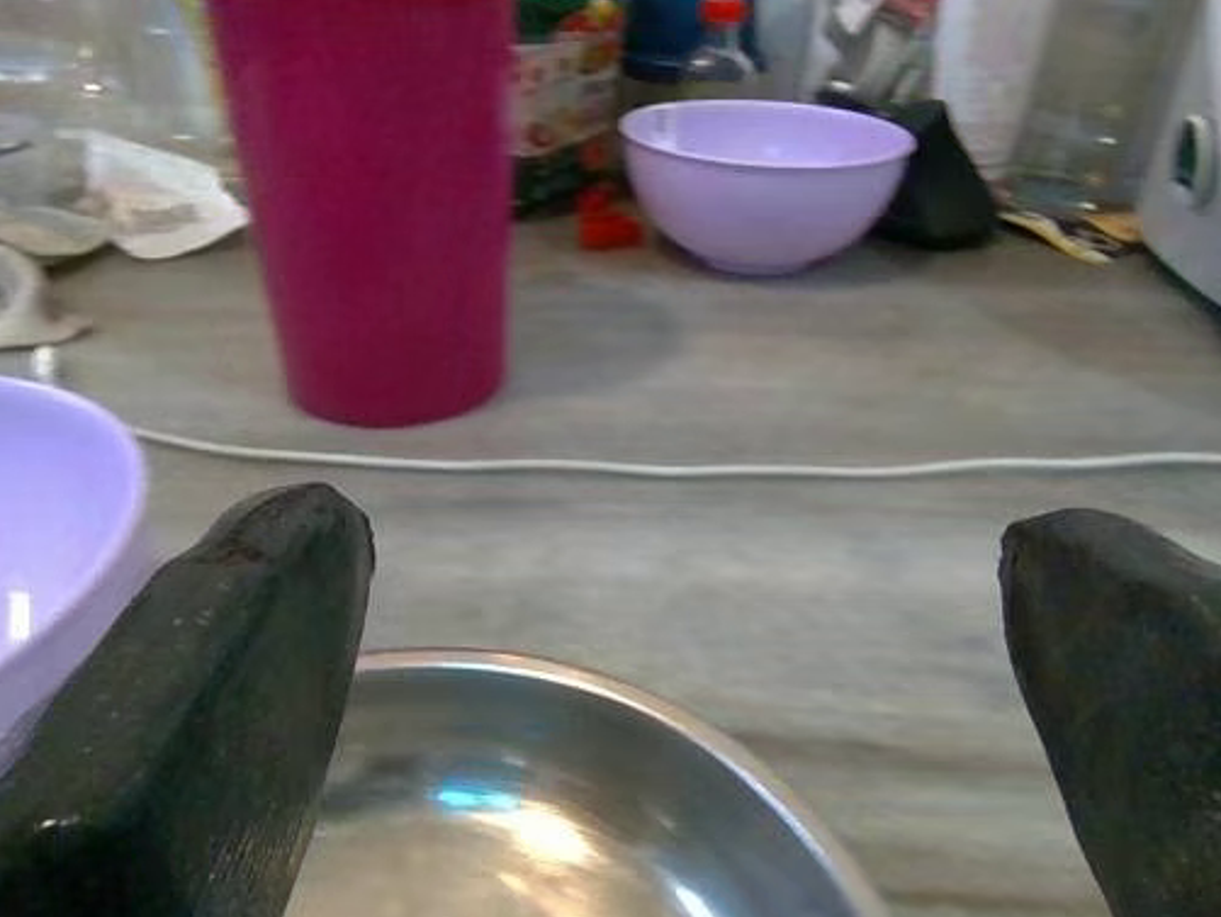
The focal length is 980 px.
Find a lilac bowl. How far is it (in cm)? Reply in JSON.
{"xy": [762, 186], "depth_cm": 43.7}
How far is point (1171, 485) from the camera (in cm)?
32.6
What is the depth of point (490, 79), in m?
0.31
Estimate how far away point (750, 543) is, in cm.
29.4
